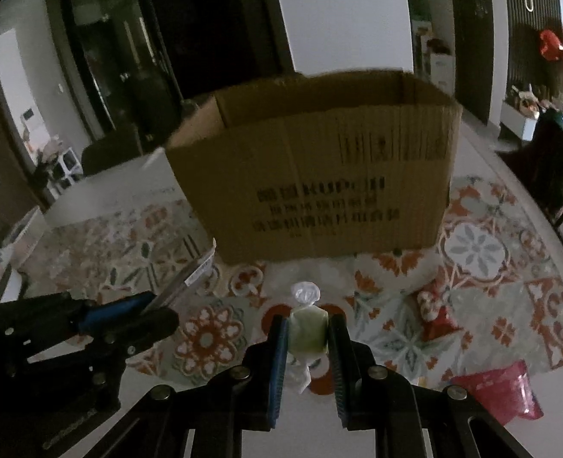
Please estimate how far the pale green wrapped candy near (307, 328) lies from point (292, 177). No need to be exact.
12 cm
How far is the small red snack packet near (432, 311) from the pink snack bag near (503, 389)? No need to be exact.
9 cm
Is the small red snack packet near (432, 311) or is the pink snack bag near (503, 389) the farther one from the camera?
the small red snack packet
whether the round desk near (531, 221) is farther from the viewer than the pale green wrapped candy near (307, 328)
yes
Using depth, how far is the open-topped cardboard box near (316, 178) from the round desk near (531, 221)? No need to be exact.
29 cm
distance camera the open-topped cardboard box near (316, 178)
No need to be exact.
20 cm
